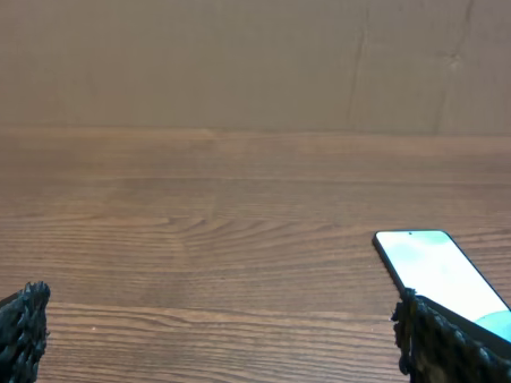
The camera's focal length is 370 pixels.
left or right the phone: Right.
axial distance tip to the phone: 189 millimetres.
